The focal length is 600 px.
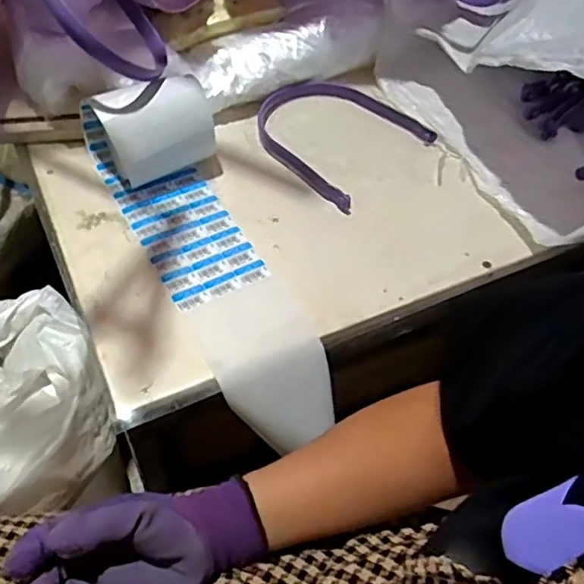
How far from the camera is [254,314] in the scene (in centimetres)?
59.9

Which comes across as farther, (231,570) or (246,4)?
(246,4)

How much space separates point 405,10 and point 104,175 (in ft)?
1.665

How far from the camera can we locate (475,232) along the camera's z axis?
2.310 feet

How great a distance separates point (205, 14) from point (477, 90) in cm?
40.2

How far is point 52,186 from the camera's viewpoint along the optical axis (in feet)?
2.171

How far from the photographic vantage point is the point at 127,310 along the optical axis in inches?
23.07

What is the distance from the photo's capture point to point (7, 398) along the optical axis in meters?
0.597

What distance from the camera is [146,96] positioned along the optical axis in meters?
0.628

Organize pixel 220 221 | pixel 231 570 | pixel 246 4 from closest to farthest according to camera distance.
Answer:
pixel 231 570 < pixel 220 221 < pixel 246 4

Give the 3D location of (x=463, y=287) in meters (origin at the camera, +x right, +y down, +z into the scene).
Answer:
(0.184, -0.007, 0.668)

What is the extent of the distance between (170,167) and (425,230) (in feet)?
0.992

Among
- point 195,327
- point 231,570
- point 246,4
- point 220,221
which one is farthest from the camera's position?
point 246,4

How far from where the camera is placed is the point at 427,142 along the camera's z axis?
0.806 metres

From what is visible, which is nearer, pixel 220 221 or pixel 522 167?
pixel 220 221

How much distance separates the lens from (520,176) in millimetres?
782

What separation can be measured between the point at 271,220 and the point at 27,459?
0.352 meters

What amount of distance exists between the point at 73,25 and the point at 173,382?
1.173 feet

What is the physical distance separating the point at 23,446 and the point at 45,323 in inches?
5.23

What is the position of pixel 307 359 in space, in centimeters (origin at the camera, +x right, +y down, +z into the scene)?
(1.4, 6.3, 58.7)

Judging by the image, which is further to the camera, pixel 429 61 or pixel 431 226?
pixel 429 61

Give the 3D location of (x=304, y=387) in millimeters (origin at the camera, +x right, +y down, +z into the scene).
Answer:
(11, 91, 590)

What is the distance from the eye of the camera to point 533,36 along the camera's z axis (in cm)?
73.1
